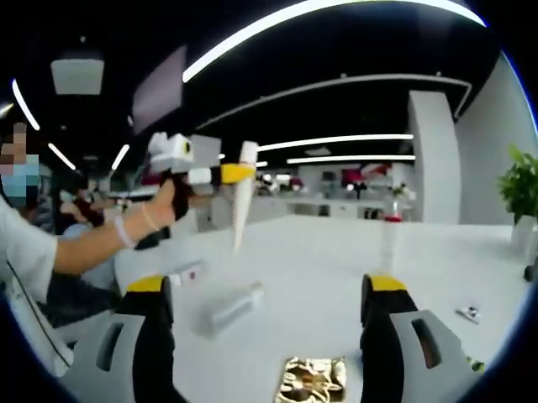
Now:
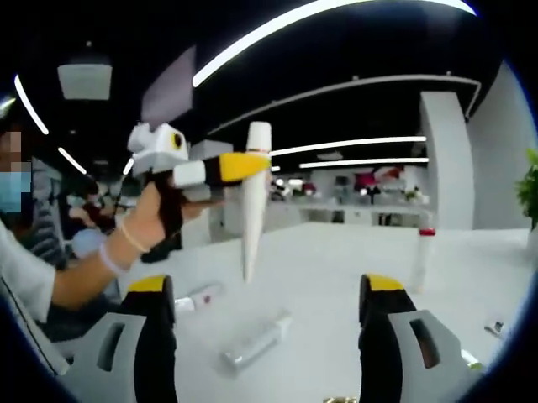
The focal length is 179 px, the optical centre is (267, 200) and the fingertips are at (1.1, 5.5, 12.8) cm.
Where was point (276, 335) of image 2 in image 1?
[250, 302]
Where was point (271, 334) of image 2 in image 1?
[245, 301]
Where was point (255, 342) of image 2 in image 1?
[230, 308]
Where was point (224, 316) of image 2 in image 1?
[206, 288]
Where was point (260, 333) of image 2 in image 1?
[235, 300]
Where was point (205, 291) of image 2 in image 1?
[191, 268]
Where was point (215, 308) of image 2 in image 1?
[199, 282]
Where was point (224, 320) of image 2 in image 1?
[206, 291]
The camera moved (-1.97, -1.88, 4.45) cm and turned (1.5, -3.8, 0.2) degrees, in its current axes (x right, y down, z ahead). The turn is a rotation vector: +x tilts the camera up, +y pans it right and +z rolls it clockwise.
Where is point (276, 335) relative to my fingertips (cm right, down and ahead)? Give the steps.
Match in image 1: (250, 302)
Lens distortion: too large to triangulate
Depth ≈ 17.8 cm
Right of the camera ≈ 1.2 cm
Down from the camera ≈ 17.0 cm
From the fingertips = (right, down, depth) - fingertips = (1.2, 17.0, 17.8) - (1.1, 5.5, 12.8) = (0.1, 11.5, 5.0) cm
Is that point where the fingertips would close? no
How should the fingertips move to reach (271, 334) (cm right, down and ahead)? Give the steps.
Match in image 1: (245, 301)
Lens distortion: too large to triangulate
Depth ≈ 17.3 cm
Right of the camera ≈ 0.6 cm
Down from the camera ≈ 16.4 cm
From the fingertips = (right, down, depth) - fingertips = (0.6, 16.4, 17.3) - (1.1, 5.5, 12.8) = (-0.5, 10.9, 4.5) cm
Is that point where the fingertips would close? no
